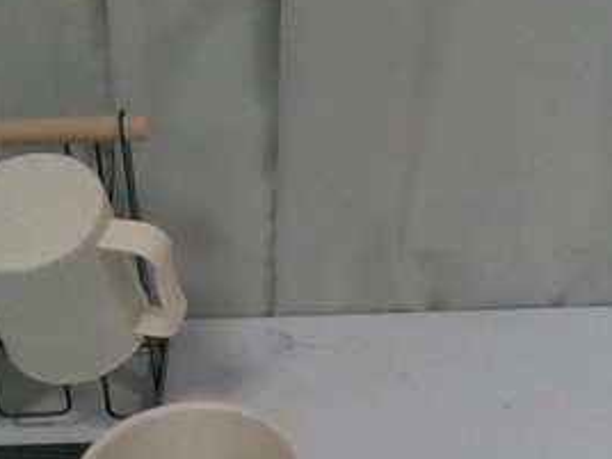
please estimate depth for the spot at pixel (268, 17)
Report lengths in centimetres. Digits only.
52.1

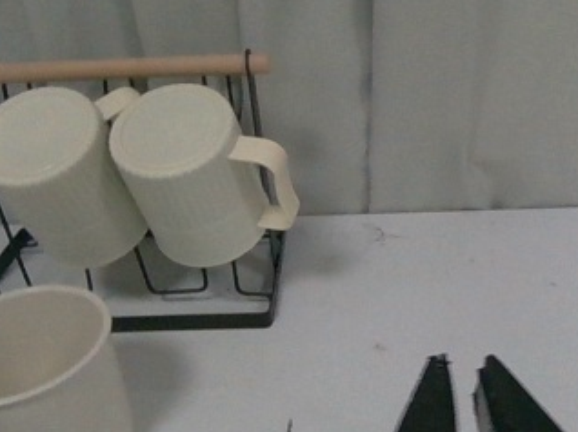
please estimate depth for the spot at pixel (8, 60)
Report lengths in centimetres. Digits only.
56.8

